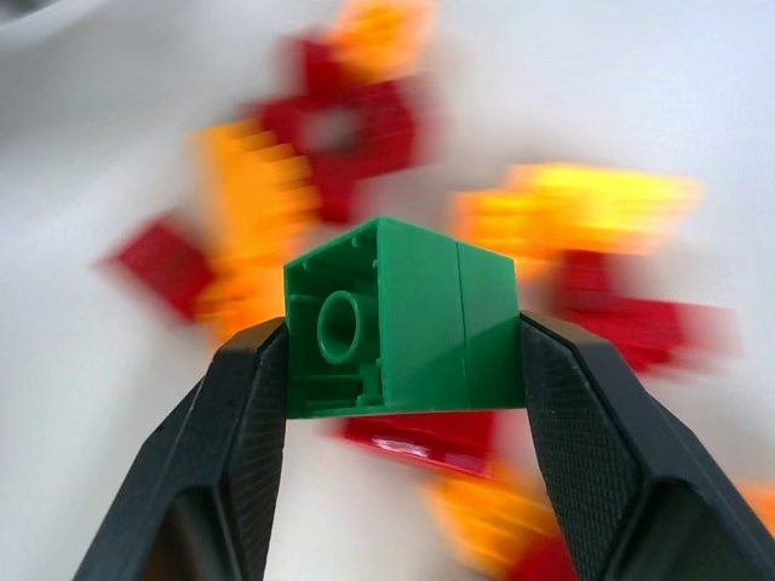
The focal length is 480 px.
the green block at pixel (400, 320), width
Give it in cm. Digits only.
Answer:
5.0
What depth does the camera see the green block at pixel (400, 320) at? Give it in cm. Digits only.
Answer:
8.4
